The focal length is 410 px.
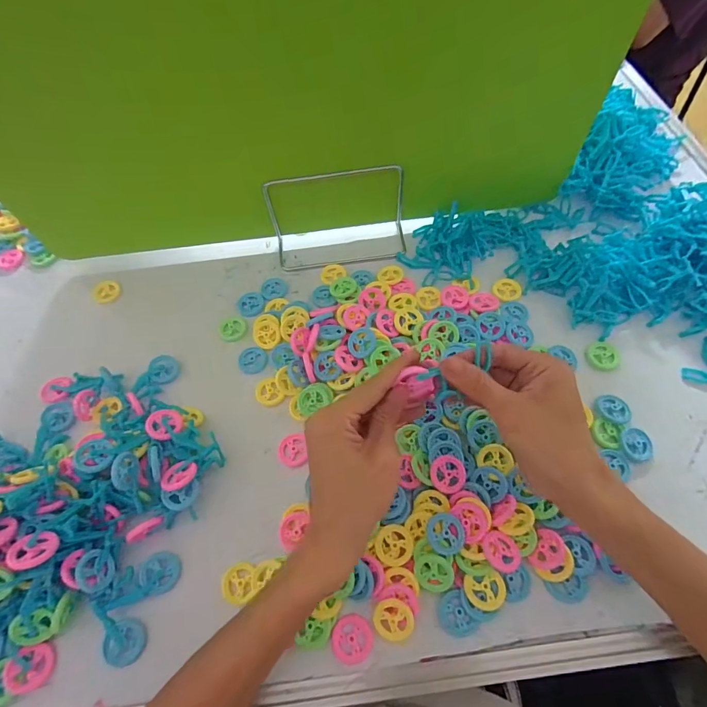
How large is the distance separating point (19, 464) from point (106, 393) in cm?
9.3

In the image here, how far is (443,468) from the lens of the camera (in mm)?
342

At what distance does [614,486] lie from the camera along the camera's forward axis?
25.2cm

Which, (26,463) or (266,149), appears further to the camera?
(266,149)

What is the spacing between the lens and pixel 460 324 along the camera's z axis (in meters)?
0.41

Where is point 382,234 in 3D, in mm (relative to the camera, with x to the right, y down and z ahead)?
(35, -145, 496)

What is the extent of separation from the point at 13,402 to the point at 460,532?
0.46 meters

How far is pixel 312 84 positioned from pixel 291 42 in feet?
0.15

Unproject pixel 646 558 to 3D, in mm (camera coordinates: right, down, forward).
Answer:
(177, 124, 248)

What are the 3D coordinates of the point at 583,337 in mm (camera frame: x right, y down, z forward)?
(229, -16, 408)

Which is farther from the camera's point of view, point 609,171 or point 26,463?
point 609,171

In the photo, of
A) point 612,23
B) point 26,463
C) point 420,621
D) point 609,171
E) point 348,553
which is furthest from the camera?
point 609,171

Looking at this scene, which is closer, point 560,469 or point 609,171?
point 560,469

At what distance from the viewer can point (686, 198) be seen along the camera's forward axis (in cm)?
42.3

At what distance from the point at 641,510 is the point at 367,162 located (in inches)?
17.54

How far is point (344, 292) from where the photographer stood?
0.45 meters

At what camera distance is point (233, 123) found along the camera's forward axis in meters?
0.46

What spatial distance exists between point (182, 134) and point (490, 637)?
0.54 m

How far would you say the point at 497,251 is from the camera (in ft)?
1.51

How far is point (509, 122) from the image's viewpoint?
0.44m

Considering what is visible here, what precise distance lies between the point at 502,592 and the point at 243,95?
1.777 feet

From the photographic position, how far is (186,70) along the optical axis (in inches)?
16.73

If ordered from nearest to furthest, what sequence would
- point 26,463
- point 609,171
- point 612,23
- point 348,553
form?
point 348,553, point 612,23, point 26,463, point 609,171
